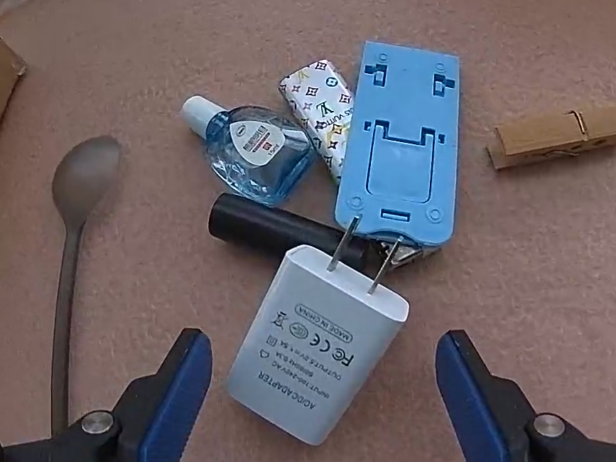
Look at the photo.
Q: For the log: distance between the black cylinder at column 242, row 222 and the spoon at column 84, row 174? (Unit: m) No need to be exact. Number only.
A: 0.09
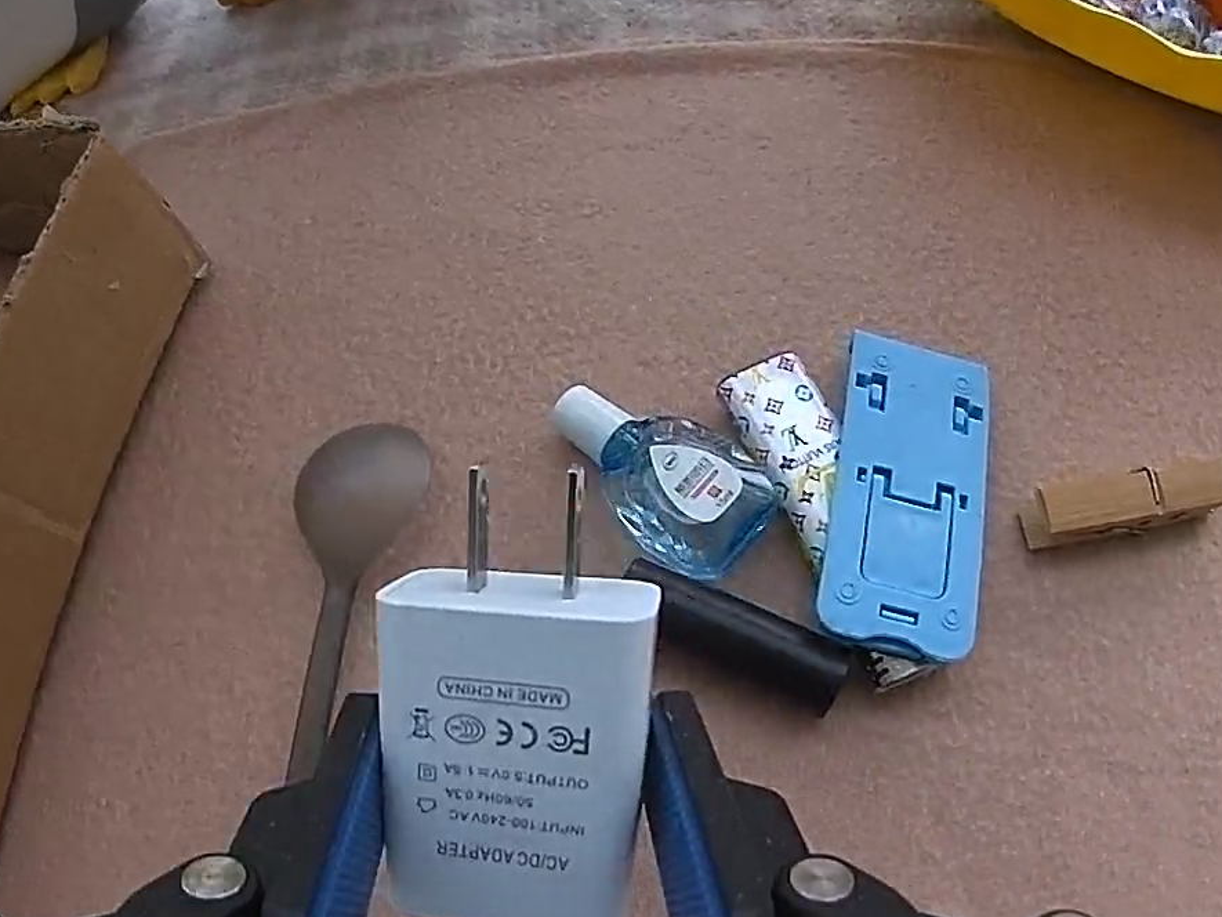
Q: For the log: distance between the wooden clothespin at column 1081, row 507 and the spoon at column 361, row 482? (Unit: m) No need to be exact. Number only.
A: 0.18
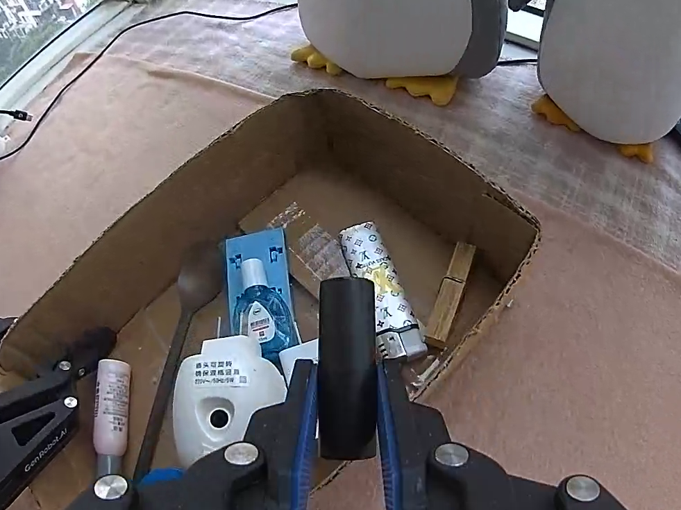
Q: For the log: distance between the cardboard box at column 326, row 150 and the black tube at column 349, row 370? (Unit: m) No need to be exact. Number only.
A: 0.20
